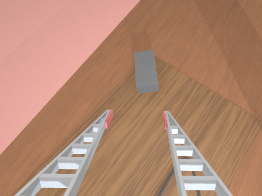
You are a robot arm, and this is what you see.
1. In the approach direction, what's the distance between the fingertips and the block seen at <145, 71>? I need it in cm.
Looks like 18.5 centimeters.
